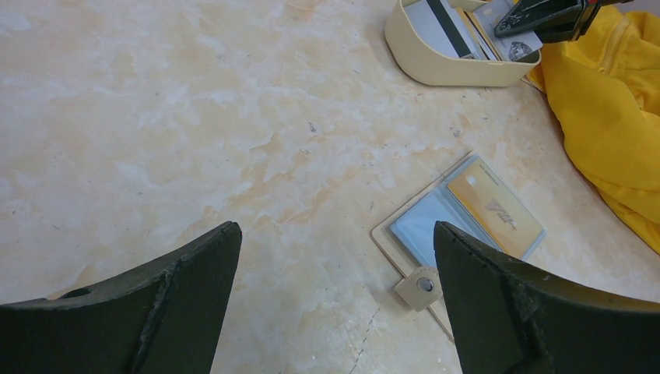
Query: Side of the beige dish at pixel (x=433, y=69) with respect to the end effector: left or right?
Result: right
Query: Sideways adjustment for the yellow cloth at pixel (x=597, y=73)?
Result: 29.0 centimetres to the right
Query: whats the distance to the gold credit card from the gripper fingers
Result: 20.0 centimetres
